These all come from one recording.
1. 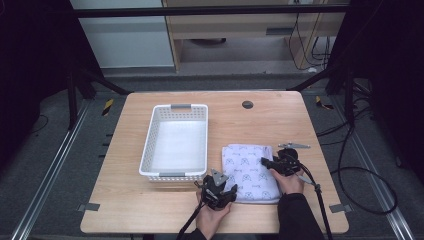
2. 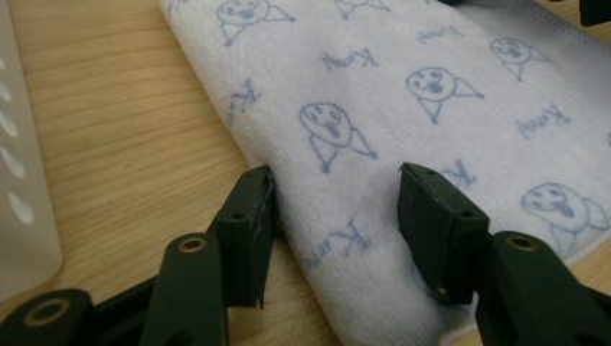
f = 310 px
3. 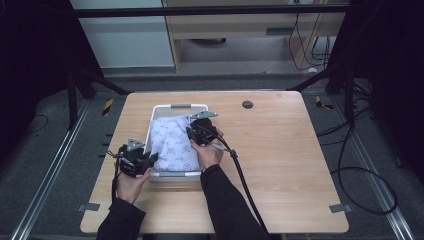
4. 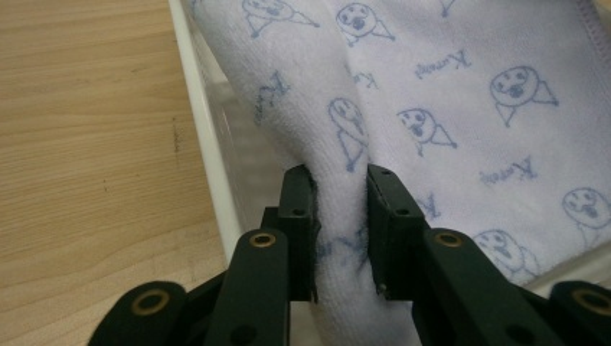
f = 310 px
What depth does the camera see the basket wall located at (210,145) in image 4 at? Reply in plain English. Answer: The camera's distance to the basket wall located at (210,145) in image 4 comes out to 0.091 meters.
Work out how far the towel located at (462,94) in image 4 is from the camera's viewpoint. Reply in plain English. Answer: The towel located at (462,94) in image 4 appears at a camera distance of 0.160 meters.
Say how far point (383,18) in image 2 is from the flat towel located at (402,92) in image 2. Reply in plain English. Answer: The distance from point (383,18) in image 2 to the flat towel located at (402,92) in image 2 is 0.045 meters.
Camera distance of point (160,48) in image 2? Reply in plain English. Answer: The distance between the lens and point (160,48) in image 2 is 0.144 meters.
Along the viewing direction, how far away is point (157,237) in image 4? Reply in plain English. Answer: Point (157,237) in image 4 is at a depth of 0.171 meters.
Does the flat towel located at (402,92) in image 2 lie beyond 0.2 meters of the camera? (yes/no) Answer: no
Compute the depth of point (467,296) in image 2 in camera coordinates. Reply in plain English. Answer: Relative to the camera, point (467,296) in image 2 sits at a depth of 0.072 meters.
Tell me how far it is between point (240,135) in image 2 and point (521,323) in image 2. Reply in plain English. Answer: In the real scene, point (240,135) in image 2 and point (521,323) in image 2 are separated by 0.083 meters, point to point.
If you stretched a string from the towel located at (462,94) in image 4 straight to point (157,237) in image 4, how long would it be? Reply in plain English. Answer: Measured point to point, the towel located at (462,94) in image 4 and point (157,237) in image 4 are 0.179 meters apart.
